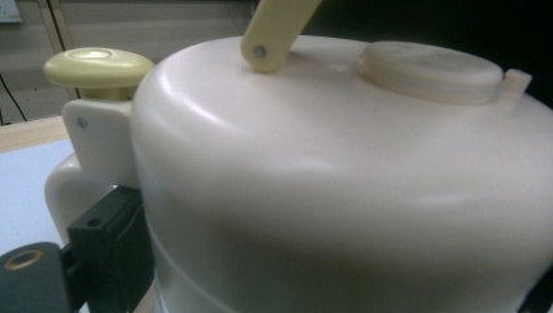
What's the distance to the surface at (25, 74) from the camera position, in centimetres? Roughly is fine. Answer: 100
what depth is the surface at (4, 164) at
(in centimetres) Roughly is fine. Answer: 20
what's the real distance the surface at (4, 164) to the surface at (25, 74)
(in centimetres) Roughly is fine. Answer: 111
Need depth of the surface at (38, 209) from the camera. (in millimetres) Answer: 168
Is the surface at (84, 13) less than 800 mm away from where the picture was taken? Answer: No
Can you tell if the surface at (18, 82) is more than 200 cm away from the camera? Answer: No
